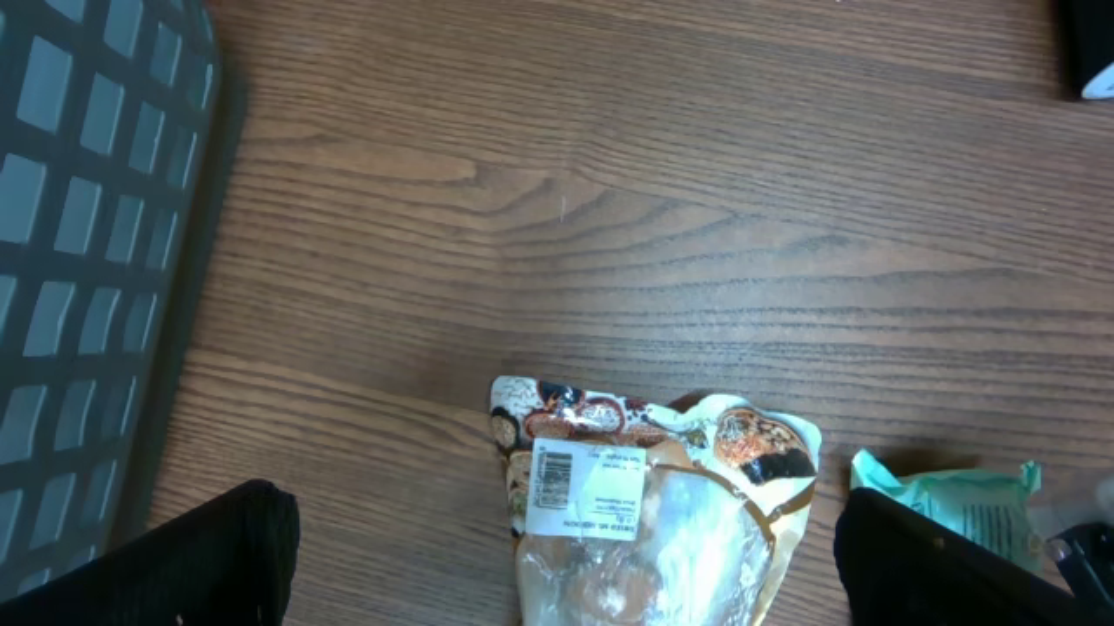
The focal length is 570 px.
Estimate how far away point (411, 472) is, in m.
0.276
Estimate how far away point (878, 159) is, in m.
0.275
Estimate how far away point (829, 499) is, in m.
0.266
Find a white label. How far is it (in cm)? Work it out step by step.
Pixel: (585, 475)
Endpoints: (529, 485), (642, 496)
Apparent size = sqrt((642 - 529)**2 + (496 - 485)**2) = 114 px
Real size ~ 4.8 cm
Depth = focal length * real size / apparent size = 570 * 4.8 / 114 = 24.0 cm
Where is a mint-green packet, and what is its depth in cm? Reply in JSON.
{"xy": [968, 498], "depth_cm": 22.9}
